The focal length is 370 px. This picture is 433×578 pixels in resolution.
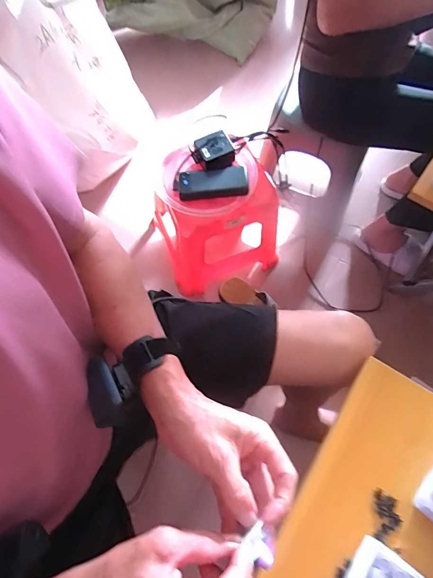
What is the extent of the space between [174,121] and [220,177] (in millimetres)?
594

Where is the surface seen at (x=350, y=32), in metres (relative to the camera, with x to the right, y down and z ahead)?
(0.231, -0.440, 0.639)

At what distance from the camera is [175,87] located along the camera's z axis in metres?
1.240

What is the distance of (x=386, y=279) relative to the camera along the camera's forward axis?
1.031 meters

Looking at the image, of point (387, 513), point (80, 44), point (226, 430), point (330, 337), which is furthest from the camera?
point (80, 44)

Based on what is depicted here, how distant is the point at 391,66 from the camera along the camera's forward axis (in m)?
0.681

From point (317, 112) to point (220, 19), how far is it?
63.0cm

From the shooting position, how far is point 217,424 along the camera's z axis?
0.319 metres

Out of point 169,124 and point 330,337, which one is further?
point 169,124

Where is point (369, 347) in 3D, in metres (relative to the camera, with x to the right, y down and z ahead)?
(0.185, 0.070, 0.448)

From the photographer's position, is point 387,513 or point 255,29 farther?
point 255,29

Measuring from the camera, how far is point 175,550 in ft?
0.900

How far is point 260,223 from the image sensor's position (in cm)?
84.9

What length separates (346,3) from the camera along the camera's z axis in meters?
0.610

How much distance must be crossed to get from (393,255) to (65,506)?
955 millimetres

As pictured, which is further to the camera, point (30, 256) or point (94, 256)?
point (94, 256)

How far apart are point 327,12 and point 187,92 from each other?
669 mm

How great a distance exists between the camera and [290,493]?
11.78 inches

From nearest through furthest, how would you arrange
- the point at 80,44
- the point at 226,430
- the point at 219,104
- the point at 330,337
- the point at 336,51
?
the point at 226,430, the point at 330,337, the point at 336,51, the point at 80,44, the point at 219,104

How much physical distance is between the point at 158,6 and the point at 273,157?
612mm

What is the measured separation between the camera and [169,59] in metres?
1.216

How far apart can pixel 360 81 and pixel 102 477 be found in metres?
0.824

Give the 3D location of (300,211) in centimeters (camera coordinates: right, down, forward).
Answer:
(23.7, -21.8, 104.4)
